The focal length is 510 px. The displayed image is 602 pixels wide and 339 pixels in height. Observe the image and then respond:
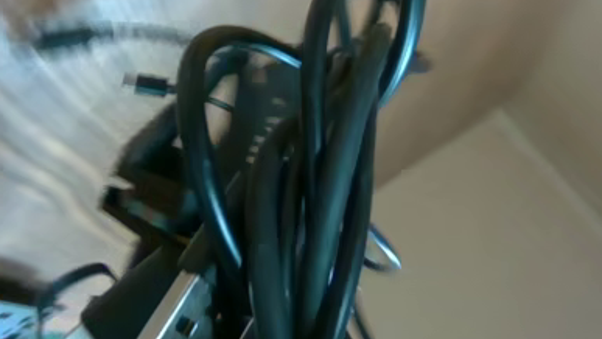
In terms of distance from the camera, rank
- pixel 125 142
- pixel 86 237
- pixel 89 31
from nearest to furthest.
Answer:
pixel 89 31 < pixel 125 142 < pixel 86 237

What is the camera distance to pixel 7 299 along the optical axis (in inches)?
16.27

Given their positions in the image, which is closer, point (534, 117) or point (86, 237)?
point (86, 237)

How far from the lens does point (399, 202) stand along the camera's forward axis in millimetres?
920

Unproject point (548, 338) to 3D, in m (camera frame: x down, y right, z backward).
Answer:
(0.277, 0.406, -0.831)

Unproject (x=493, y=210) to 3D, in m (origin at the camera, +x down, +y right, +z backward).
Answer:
(0.074, 0.347, -0.907)

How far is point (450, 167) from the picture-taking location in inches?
36.92

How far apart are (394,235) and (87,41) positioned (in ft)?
2.341

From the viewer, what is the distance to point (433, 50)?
553 mm

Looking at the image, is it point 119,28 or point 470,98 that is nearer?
point 119,28

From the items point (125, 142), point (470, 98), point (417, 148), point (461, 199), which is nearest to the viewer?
point (125, 142)

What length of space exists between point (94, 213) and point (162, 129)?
222mm

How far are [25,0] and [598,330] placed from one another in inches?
36.61

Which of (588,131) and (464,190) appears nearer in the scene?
(588,131)

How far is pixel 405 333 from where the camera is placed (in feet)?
2.775

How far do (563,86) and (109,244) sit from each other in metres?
0.706

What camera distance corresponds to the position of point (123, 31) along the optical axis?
281 millimetres

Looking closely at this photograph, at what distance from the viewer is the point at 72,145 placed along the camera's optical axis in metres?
0.338

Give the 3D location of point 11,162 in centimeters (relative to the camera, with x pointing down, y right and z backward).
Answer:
(-0.5, -18.2, -31.7)

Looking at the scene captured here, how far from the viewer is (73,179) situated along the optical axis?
0.371 metres

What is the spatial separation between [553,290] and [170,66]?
78.5cm

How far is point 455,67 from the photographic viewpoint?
63.5 cm

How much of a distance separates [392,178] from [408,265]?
15.7 centimetres
